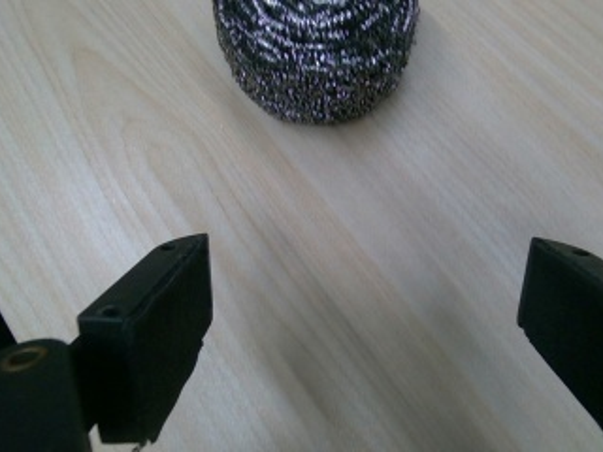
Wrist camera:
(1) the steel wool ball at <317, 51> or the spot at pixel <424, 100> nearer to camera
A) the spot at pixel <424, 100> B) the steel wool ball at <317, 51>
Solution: B)
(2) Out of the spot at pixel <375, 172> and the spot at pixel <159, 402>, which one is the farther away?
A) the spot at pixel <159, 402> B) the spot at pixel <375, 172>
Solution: B)
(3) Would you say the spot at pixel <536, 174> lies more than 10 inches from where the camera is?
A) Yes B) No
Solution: B)
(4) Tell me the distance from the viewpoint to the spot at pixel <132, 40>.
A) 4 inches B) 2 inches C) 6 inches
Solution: C)
